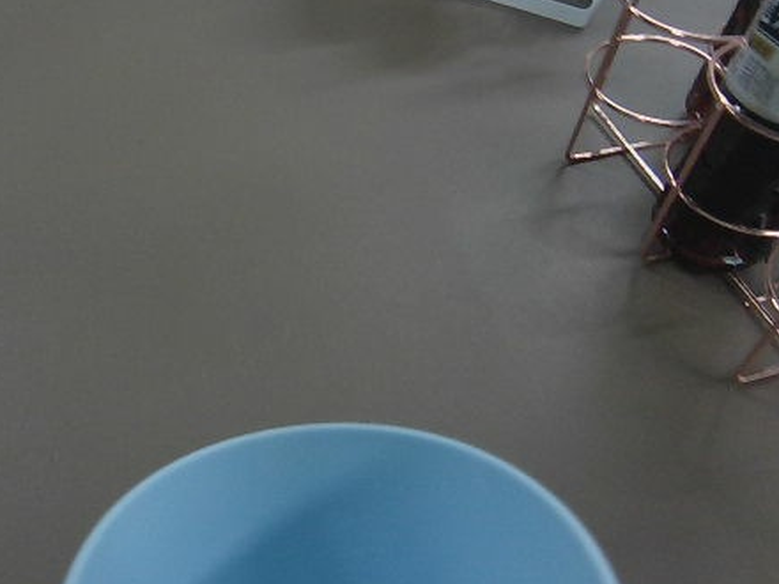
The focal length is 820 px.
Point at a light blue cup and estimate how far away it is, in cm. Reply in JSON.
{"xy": [269, 533], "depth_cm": 16.8}
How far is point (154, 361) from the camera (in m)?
0.391
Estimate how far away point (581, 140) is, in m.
0.521
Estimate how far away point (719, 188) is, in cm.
41.5
